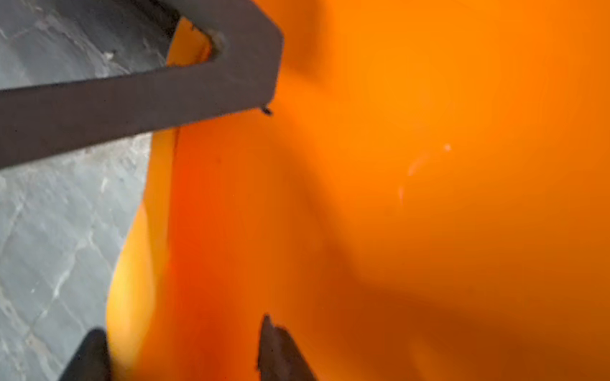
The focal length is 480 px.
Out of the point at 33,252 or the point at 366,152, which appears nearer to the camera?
the point at 366,152

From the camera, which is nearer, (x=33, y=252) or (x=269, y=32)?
(x=269, y=32)

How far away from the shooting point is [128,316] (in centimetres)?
8.4

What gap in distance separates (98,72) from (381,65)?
7.4 cm

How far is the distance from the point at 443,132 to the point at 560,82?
0.021m

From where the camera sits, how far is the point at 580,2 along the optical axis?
98 mm

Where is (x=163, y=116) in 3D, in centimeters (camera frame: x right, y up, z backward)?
(-2.4, 1.1, -7.8)

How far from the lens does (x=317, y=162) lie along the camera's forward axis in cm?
10.9

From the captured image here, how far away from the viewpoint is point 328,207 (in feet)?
0.362

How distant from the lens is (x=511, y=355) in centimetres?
11.4

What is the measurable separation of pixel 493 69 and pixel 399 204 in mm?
30

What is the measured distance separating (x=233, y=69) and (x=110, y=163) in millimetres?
57

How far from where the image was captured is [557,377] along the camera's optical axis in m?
0.114

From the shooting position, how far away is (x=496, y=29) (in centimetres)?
10.0

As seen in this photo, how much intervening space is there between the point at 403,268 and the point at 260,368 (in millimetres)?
35

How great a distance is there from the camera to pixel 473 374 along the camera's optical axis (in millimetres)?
115

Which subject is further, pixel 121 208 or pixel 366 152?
pixel 121 208

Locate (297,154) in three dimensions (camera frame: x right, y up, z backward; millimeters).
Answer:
(-2, 8, -109)

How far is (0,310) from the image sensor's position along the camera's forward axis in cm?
14.3

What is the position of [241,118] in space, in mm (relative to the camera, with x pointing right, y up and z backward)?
(-14, 15, -105)
